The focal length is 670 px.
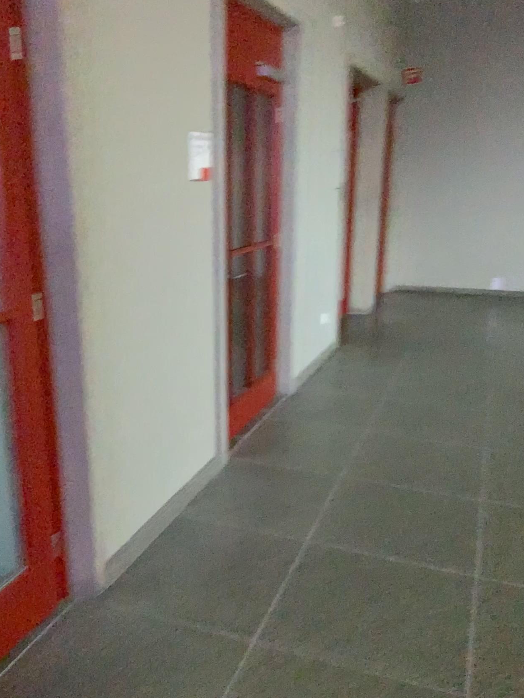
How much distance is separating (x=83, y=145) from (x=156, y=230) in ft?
2.01

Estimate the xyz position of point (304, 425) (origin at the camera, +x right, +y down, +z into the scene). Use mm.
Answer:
(268, 487, 4238)

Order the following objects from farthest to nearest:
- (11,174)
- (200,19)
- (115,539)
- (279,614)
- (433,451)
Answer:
1. (433,451)
2. (200,19)
3. (115,539)
4. (279,614)
5. (11,174)

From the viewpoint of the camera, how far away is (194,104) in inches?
121

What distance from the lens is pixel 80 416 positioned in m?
2.34

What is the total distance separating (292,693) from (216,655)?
0.29 metres

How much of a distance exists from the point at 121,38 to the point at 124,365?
122 centimetres

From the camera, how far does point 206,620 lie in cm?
235

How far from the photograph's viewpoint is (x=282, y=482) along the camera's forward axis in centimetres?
346

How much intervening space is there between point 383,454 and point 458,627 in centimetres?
150

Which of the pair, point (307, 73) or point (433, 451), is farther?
point (307, 73)

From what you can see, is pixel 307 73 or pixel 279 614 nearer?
pixel 279 614

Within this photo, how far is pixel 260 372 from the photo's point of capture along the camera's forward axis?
4.50 meters

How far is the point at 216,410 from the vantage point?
3636mm

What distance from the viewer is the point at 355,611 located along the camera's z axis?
7.95 feet

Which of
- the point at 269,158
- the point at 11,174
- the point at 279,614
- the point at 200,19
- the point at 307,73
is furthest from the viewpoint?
the point at 307,73

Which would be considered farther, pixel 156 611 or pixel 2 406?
pixel 156 611

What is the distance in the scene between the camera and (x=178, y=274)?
3062 millimetres

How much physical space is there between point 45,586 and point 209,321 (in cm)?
155

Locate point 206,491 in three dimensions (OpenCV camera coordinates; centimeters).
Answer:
(-28, 72, 334)

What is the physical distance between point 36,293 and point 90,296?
0.26 m

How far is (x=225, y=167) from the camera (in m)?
3.56

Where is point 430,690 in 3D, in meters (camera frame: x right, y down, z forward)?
(0.52, 1.05, 2.05)
